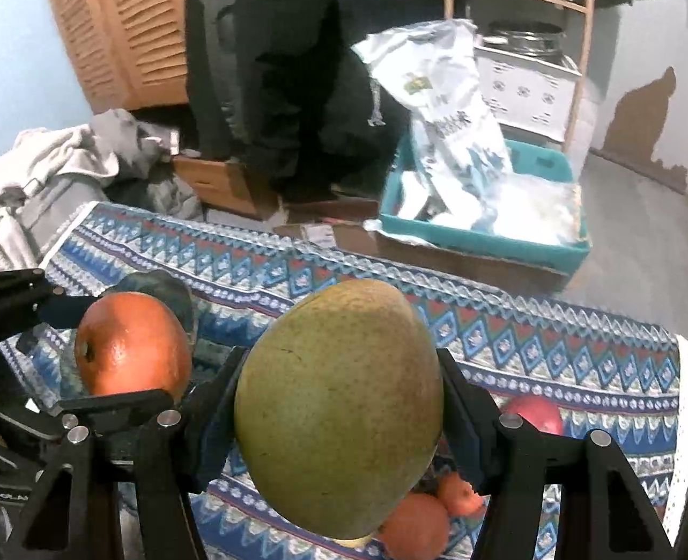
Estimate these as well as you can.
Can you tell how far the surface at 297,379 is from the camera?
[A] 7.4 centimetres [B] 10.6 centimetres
A
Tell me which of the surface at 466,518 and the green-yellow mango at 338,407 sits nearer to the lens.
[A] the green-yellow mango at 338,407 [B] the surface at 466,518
A
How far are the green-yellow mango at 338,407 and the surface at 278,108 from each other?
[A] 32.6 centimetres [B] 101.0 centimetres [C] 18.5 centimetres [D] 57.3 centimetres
D
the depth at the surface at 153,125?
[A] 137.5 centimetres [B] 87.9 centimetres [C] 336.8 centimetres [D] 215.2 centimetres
B
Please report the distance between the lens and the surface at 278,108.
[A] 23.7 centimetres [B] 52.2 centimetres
B
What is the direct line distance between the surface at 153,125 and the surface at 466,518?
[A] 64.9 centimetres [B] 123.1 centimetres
B
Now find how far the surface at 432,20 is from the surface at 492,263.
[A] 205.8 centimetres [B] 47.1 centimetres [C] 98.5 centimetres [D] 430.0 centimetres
B
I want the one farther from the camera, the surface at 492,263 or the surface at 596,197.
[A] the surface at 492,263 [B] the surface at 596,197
B
